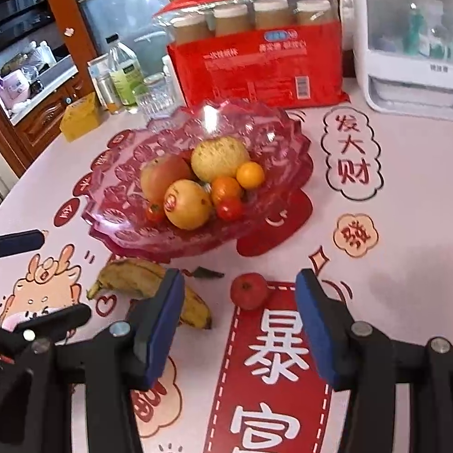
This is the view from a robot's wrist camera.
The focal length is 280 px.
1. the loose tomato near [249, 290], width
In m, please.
0.037
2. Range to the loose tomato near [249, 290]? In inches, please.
9.2
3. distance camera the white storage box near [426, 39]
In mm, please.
300
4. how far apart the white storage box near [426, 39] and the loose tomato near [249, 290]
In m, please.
0.432
